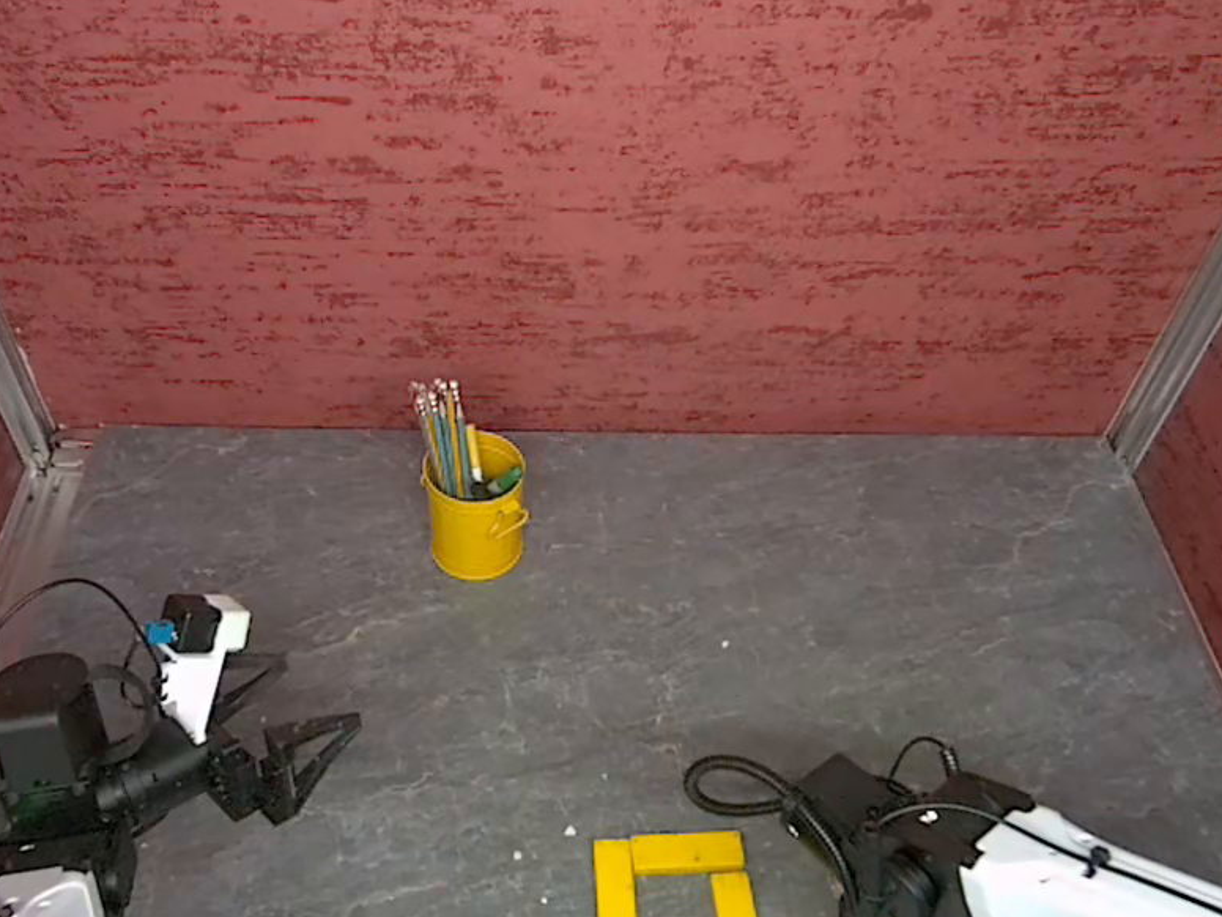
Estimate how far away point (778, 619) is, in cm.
109.5
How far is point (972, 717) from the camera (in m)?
1.020
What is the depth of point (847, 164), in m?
1.005
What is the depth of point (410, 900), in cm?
91.4
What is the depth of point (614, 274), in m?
1.101
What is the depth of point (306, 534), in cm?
114.9
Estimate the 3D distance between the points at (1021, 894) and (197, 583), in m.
0.799
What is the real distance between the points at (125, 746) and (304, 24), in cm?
57.8
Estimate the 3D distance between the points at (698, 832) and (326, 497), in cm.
52.0
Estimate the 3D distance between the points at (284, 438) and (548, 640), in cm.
38.6
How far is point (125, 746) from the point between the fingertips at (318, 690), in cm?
14.3
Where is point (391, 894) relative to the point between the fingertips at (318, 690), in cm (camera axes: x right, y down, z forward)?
4.2, 17.4, 8.7
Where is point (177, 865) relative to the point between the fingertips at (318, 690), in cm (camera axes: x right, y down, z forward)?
-13.3, 15.4, 9.7
